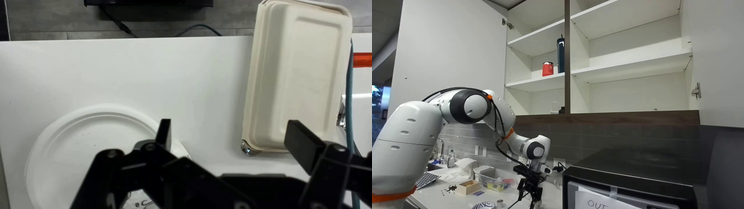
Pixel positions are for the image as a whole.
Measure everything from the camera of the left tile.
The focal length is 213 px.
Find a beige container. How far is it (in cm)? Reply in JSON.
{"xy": [305, 76], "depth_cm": 30.2}
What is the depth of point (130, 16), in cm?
114.1
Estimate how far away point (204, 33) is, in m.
1.21
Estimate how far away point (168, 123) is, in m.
0.15
